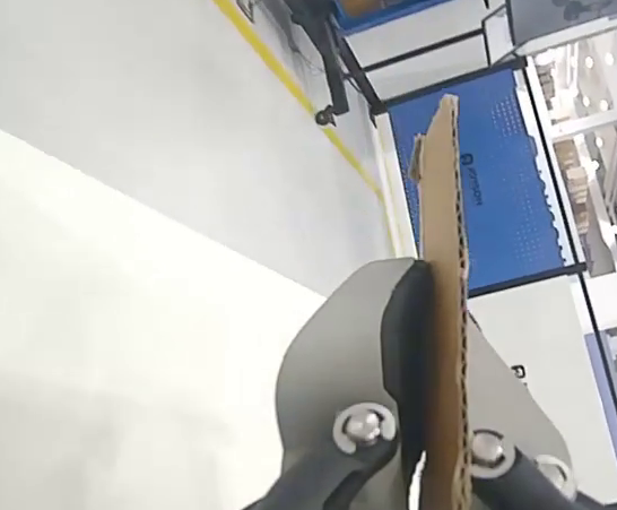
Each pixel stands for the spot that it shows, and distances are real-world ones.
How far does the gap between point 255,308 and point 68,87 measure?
1.03m

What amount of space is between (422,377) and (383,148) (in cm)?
405.1

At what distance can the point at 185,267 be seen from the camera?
0.36m

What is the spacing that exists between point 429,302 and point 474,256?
11.425 ft

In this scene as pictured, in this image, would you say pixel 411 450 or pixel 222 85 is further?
pixel 222 85

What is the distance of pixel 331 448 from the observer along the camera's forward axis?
0.09 metres

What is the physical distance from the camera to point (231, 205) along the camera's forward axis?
5.810ft

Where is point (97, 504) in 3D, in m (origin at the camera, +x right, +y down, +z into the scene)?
(-0.092, 0.109, 0.248)

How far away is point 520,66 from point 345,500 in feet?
13.49

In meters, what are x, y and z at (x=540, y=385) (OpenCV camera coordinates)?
(1.392, 0.784, 3.050)

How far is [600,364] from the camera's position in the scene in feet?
10.01

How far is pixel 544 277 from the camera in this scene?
10.457 ft

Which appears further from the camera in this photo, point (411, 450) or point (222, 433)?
point (222, 433)

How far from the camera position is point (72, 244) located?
0.28 meters

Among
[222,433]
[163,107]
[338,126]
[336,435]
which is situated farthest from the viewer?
[338,126]

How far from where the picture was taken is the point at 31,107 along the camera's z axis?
115.6 cm

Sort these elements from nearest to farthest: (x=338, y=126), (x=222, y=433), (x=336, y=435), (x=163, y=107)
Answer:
1. (x=336, y=435)
2. (x=222, y=433)
3. (x=163, y=107)
4. (x=338, y=126)

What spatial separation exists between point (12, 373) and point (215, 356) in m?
0.14

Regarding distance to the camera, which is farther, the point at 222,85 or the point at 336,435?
the point at 222,85

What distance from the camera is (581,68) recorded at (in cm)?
534.0

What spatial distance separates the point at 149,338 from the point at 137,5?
1521 mm

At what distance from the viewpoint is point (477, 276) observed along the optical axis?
11.140ft

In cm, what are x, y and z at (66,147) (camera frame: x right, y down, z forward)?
(-47.6, -21.1, 121.3)
